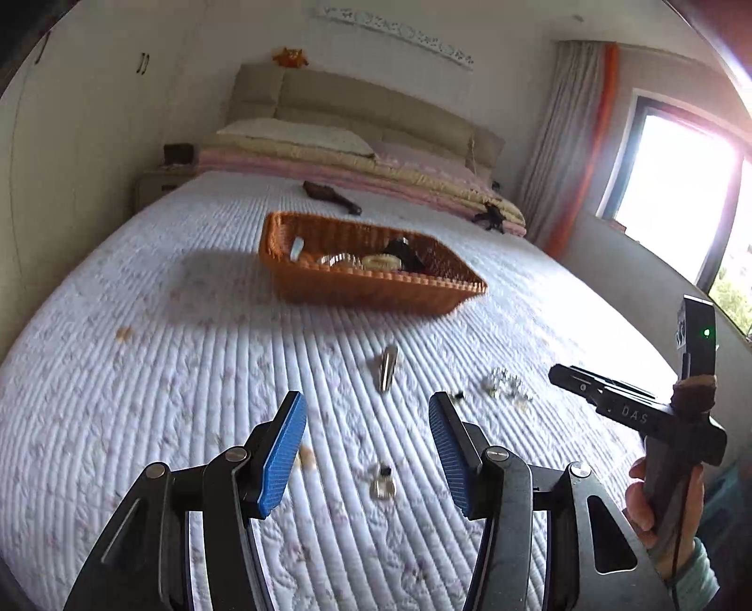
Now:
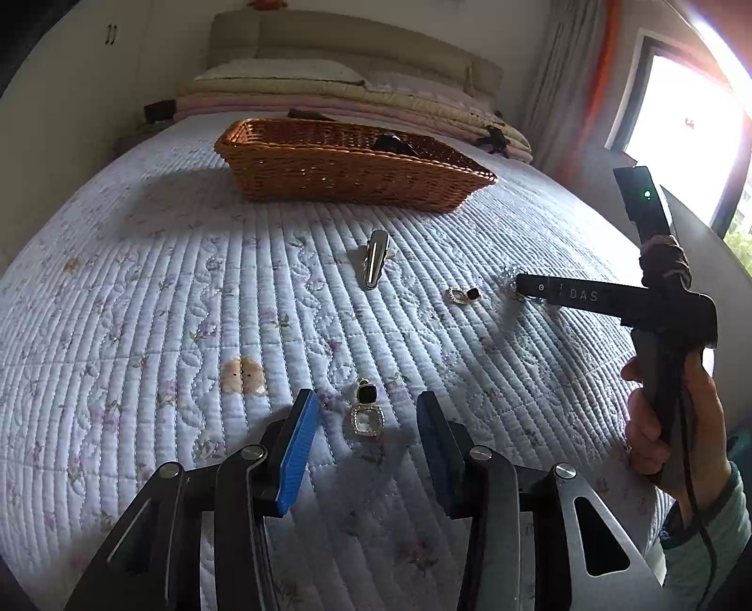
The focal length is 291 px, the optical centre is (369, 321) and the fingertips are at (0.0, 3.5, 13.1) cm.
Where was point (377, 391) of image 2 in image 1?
[391, 469]
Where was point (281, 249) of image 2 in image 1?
[315, 355]
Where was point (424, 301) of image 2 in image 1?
[422, 403]
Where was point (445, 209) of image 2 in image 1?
[443, 312]
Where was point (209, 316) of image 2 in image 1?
[269, 409]
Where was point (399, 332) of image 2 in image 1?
[405, 427]
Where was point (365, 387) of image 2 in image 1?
[384, 468]
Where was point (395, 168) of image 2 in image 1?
[405, 285]
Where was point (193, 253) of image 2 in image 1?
[244, 349]
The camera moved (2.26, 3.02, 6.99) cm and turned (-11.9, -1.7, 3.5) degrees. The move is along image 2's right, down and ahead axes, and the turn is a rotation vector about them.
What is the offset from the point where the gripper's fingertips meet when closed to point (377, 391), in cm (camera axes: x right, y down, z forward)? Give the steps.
In image 1: (391, 469)
Lens distortion: too large to triangulate
Depth ≈ 13.7 cm
Right of the camera = (x - centre x) × depth / focal length = (377 - 369) × 13.7 / 291 = 0.4 cm
Down from the camera = (y - centre y) × depth / focal length = (391 - 321) × 13.7 / 291 = 3.3 cm
Offset = (right, down, depth) - fingertips = (0.4, 3.3, 13.7) - (0.0, 3.5, 13.1) = (0.4, -0.2, 0.6) cm
Between the fingers? maybe
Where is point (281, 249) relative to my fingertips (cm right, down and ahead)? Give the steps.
In image 1: (315, 355)
Lens distortion: too large to triangulate
Depth ≈ 20.0 cm
Right of the camera ≈ -6.4 cm
Down from the camera ≈ -5.2 cm
Offset = (right, down, depth) - fingertips = (-6.4, -5.2, 20.0) - (0.0, 3.5, 13.1) = (-6.4, -8.7, 6.9) cm
Between the fingers? no
